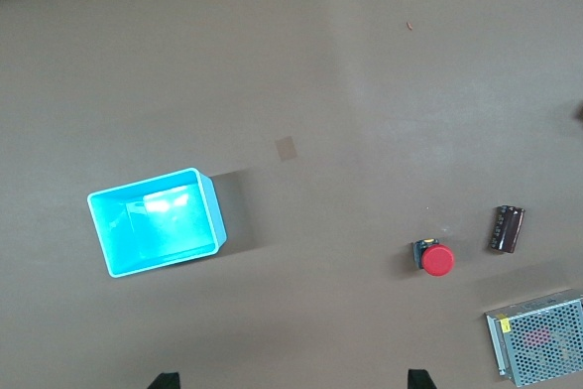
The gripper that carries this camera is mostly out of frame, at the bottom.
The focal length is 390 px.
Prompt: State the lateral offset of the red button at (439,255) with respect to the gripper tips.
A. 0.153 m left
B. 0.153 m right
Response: B

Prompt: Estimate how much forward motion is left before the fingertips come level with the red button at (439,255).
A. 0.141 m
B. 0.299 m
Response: B

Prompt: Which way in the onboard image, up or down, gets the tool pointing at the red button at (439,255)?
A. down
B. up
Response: B

